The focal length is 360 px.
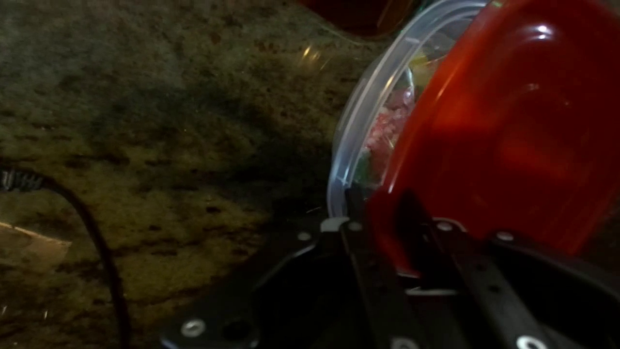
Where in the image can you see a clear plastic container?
[361,114]

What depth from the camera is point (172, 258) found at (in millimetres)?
272

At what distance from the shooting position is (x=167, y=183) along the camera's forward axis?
9.85 inches

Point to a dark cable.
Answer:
(99,242)

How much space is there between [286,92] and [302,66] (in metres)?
0.022

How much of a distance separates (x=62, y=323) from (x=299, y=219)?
19.1 cm

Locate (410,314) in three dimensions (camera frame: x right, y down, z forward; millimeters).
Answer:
(21, 30, 77)

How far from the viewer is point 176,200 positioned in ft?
0.841

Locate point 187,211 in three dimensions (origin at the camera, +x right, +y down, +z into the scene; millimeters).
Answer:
(-93, 26, 262)

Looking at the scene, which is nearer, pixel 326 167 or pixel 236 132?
pixel 236 132

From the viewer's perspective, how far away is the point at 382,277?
0.307 ft

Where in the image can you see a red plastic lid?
(508, 131)

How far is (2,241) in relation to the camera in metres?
0.231

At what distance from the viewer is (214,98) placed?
0.239m

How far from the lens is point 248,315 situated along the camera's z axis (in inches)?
3.46

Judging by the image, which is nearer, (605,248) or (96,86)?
(96,86)

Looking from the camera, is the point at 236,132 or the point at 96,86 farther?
the point at 236,132

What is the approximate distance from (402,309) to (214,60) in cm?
20.2

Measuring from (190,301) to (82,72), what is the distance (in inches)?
7.29

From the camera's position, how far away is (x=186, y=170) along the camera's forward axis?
251 millimetres
